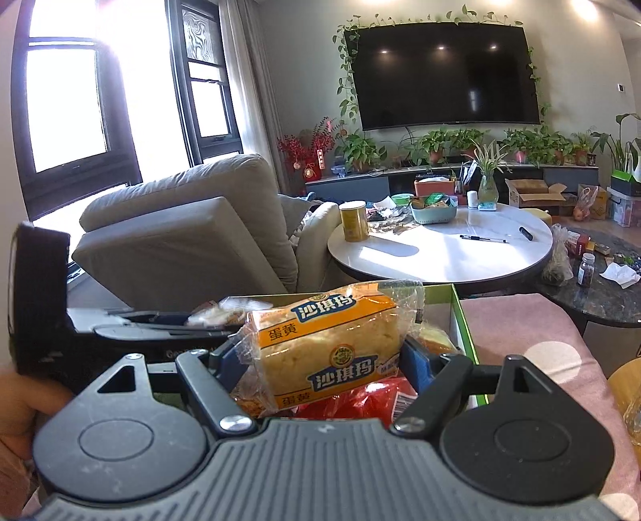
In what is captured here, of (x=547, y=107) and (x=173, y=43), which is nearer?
(x=173, y=43)

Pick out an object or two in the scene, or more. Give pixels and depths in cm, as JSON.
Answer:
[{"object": "yellow can", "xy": [355, 221], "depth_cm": 93.1}, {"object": "wall television", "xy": [445, 76], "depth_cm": 190.4}, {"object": "red bag", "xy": [361, 401], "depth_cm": 18.6}, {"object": "beige armchair", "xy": [192, 241], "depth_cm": 51.1}, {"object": "yellow egg-yolk cake pack", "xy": [333, 345], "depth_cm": 10.8}, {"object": "round white table", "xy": [441, 249], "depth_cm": 78.2}]

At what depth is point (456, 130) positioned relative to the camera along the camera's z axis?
1.997 m

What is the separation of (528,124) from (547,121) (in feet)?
0.704

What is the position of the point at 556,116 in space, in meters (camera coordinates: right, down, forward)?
(2.061, -1.326, 1.764)

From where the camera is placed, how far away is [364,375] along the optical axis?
0.114m

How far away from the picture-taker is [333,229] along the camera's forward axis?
1.083 metres

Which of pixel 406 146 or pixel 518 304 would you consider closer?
pixel 518 304

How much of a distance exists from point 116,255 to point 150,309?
25.9 cm

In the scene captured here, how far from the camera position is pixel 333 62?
2064 mm

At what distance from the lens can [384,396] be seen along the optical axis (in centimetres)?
18.4

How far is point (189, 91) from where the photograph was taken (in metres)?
1.600

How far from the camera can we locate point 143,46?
46.01 inches

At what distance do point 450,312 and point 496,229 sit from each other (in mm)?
683

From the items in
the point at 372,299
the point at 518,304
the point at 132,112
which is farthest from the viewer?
the point at 132,112

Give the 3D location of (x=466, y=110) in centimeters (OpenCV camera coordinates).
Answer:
(117.2, -127.9, 199.3)

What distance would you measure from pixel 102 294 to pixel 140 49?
1.425 m

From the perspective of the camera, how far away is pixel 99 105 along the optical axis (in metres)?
0.968
